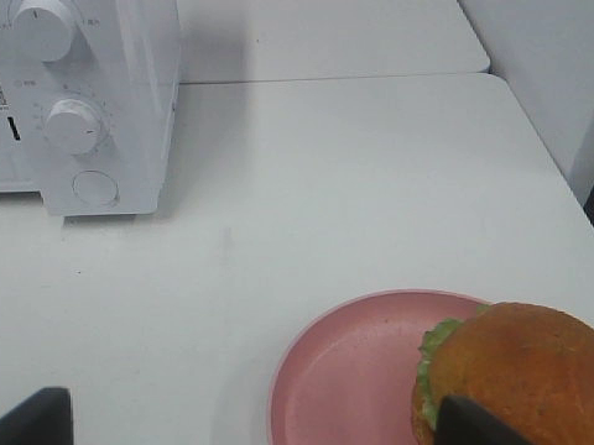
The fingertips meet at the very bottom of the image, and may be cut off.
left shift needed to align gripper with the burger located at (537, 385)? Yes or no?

no

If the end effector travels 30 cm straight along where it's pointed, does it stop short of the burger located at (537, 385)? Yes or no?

no

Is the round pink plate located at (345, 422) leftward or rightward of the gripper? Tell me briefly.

Right, as far as I can tell.

